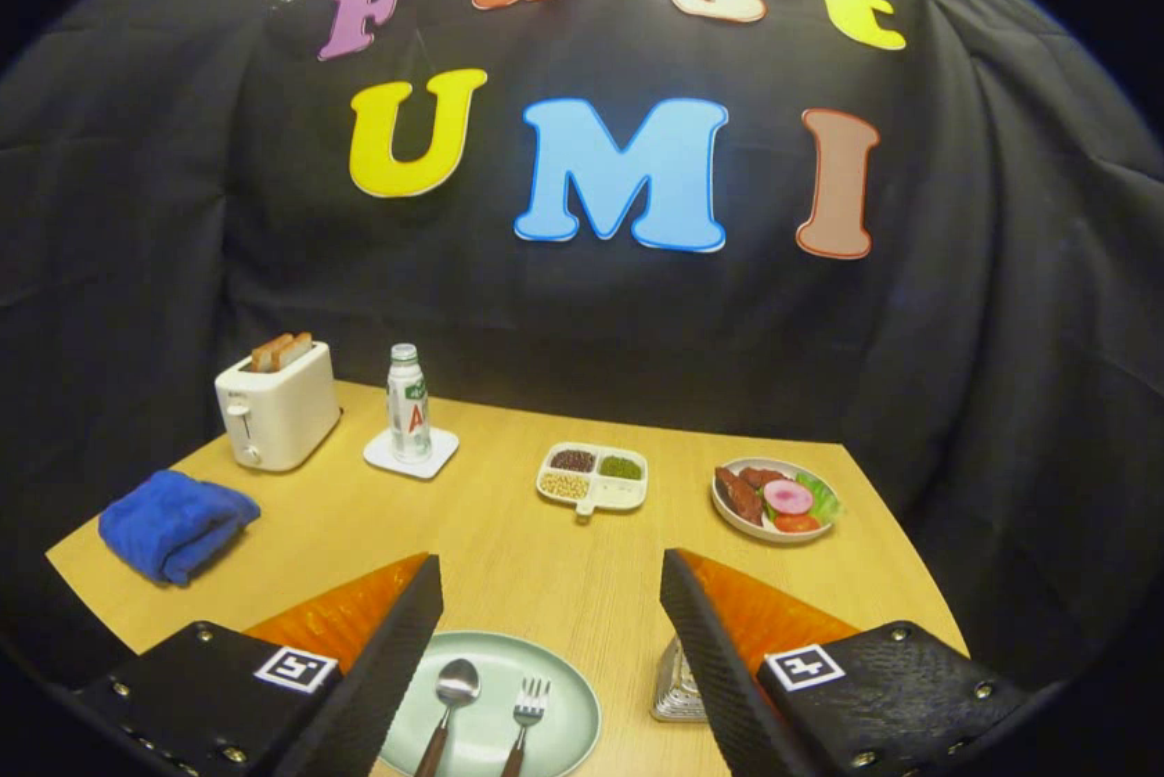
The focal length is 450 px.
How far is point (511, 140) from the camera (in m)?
0.623
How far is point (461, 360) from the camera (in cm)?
79.3
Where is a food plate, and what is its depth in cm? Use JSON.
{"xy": [595, 481], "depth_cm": 60.7}
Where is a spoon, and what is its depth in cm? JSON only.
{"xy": [460, 684], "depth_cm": 27.9}
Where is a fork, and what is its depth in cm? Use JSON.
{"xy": [533, 691], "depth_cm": 28.3}
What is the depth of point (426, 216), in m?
0.700
